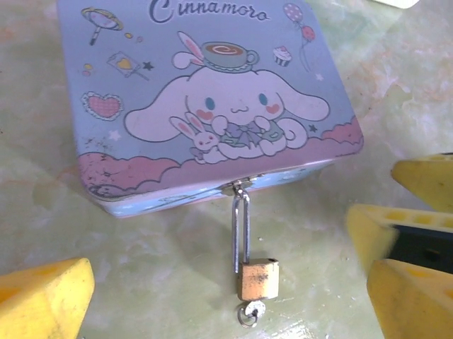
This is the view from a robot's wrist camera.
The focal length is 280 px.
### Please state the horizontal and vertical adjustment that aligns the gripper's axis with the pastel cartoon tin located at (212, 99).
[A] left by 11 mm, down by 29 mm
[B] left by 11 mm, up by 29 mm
B

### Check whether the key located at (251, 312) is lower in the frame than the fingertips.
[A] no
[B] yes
B

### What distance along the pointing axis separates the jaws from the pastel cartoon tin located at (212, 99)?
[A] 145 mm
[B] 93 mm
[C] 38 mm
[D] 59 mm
B

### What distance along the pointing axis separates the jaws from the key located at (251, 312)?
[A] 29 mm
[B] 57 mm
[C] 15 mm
B

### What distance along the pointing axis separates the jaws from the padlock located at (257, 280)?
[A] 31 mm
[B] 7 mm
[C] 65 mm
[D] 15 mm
C

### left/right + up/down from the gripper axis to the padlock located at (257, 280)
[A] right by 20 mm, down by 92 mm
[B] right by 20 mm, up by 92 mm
A

